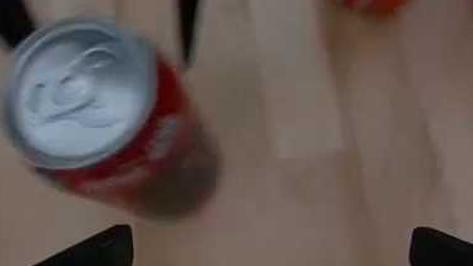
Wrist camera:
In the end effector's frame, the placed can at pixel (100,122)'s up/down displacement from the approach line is 3 cm up.
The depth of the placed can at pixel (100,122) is 13 cm.
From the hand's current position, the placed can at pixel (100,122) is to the left.
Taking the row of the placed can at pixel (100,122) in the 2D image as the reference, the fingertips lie below it.
